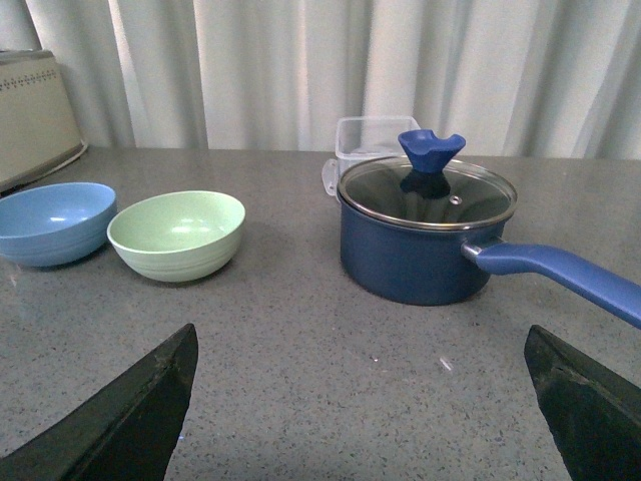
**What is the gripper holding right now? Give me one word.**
Nothing

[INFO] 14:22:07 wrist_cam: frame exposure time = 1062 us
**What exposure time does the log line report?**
1062 us

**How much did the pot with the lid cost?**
Can't tell from a photo.

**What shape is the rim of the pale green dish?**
Its rim is round.

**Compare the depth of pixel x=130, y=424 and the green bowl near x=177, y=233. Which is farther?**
The green bowl near x=177, y=233.

